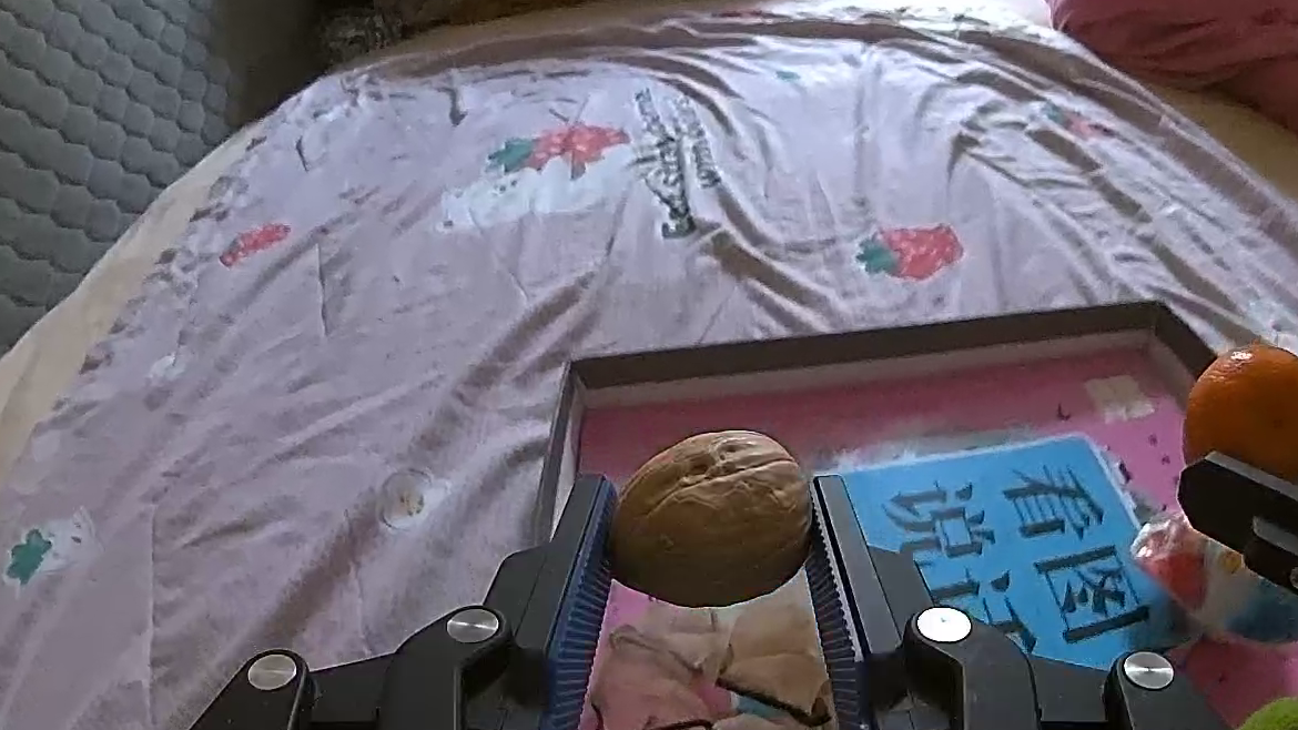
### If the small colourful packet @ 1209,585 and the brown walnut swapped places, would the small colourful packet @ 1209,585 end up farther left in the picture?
yes

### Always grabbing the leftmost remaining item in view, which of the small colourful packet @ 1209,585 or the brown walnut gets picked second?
the small colourful packet

